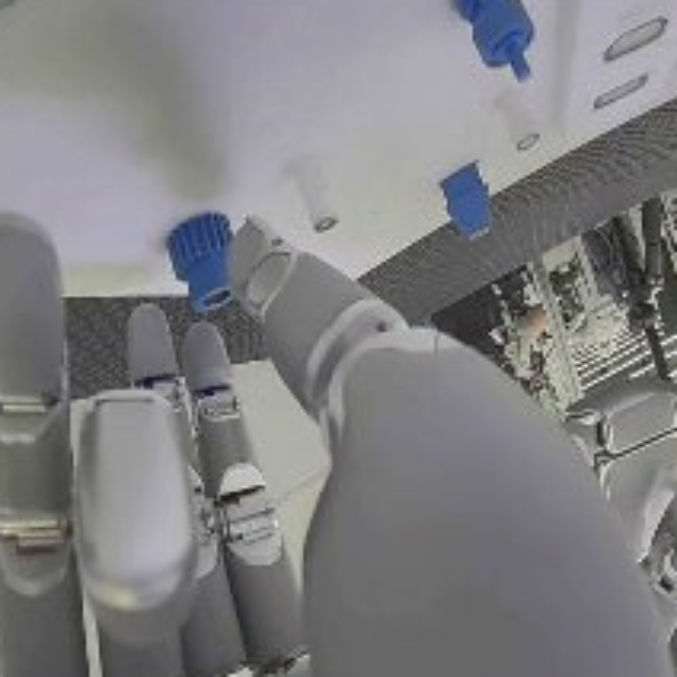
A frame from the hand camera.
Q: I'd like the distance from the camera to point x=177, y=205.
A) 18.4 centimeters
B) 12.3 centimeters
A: B) 12.3 centimeters
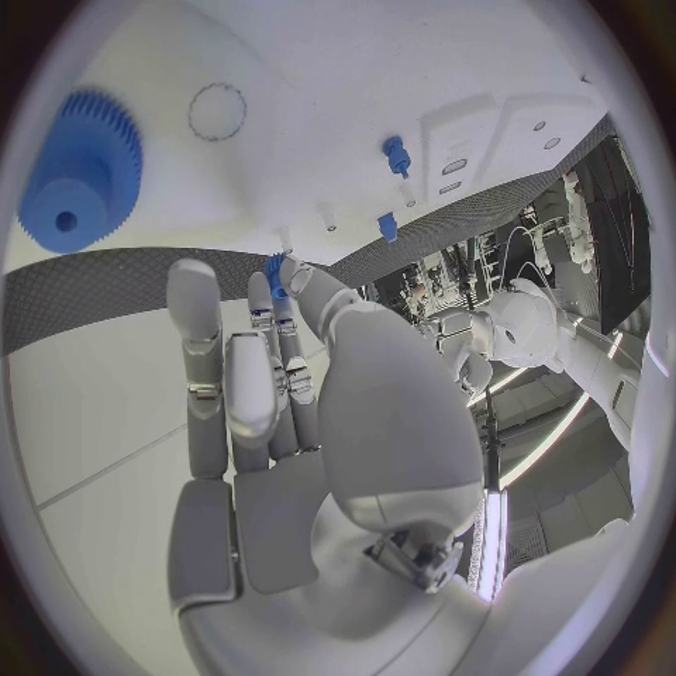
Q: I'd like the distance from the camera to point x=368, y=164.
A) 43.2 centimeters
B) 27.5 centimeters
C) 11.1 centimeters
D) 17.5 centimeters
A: C) 11.1 centimeters
